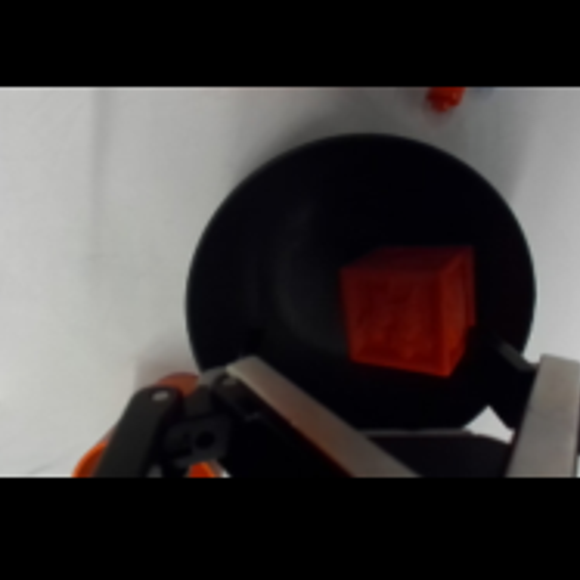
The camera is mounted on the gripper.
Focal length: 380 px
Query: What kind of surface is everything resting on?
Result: Things are resting on a plain white or light grey surface.
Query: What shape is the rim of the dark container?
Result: The rim is round.
Query: How far off is the spot at pixel x=4, y=283 from the black bowl located at x=237, y=283?
Result: ~15.9 centimeters
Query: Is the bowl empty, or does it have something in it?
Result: It has a red block in it.
